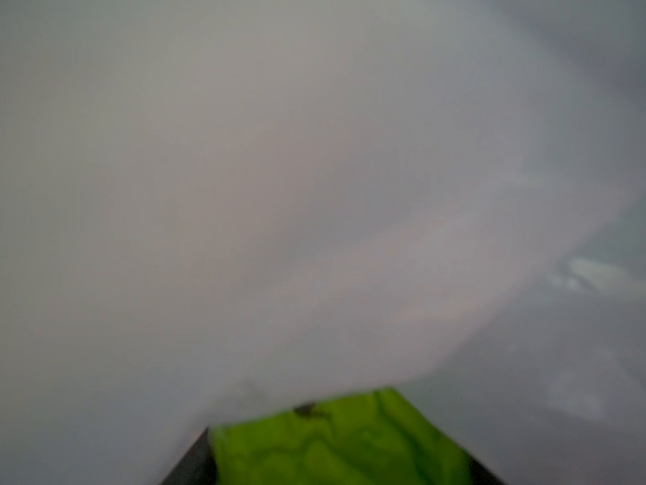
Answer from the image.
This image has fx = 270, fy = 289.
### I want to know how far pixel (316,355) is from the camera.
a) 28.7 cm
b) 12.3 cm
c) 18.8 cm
b)

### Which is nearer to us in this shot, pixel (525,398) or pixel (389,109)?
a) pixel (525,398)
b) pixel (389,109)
a)

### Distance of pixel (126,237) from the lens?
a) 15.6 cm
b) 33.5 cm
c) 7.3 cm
a)

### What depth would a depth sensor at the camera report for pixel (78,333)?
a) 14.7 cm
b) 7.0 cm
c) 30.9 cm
a)

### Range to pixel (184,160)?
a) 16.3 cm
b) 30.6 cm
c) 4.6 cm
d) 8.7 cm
a)

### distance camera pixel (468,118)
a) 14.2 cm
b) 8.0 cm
a)

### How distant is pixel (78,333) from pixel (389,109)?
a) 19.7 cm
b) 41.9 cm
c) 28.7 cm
a)

